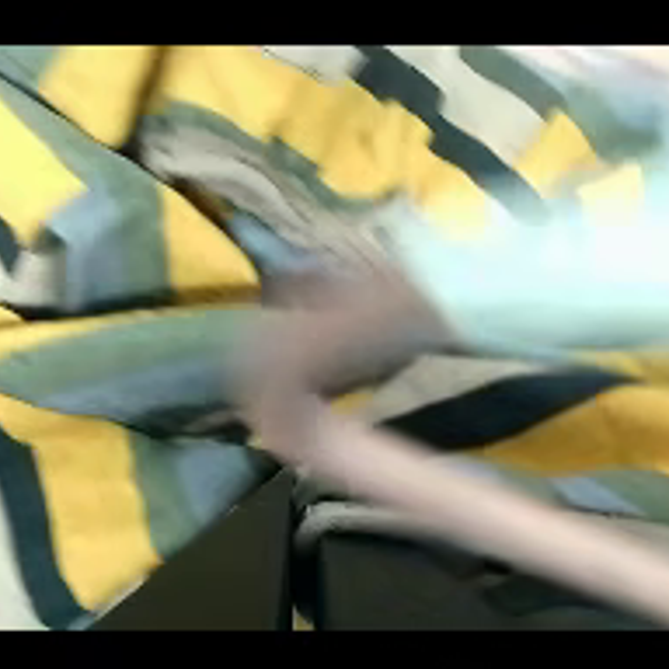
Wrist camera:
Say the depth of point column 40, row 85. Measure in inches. 10.8 in
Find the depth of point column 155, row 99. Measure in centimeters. 28.0 cm
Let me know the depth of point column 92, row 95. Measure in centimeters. 27.5 cm
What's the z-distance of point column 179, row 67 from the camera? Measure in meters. 0.279 m
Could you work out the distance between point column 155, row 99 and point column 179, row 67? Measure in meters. 0.013 m
